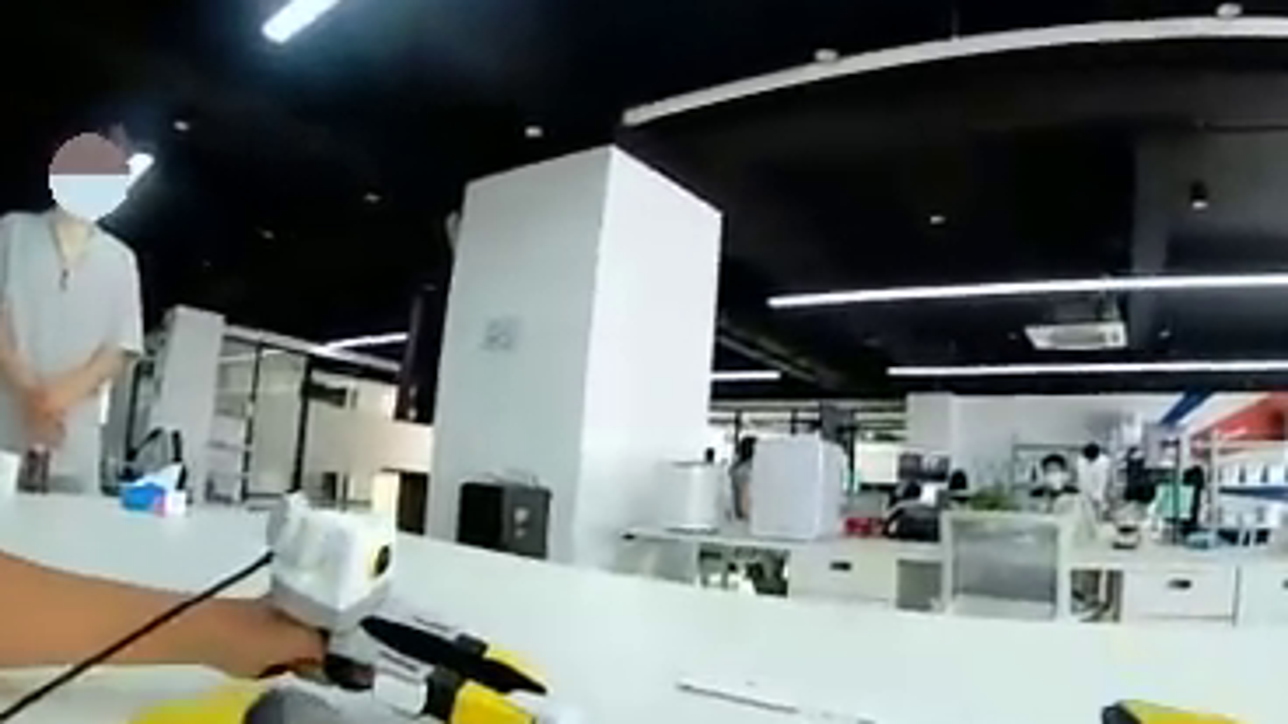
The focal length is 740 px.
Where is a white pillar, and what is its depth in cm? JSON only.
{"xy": [575, 341], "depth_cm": 332.5}
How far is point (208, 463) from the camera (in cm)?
571.9
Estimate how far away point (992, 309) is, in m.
5.14
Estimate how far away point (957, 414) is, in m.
5.67
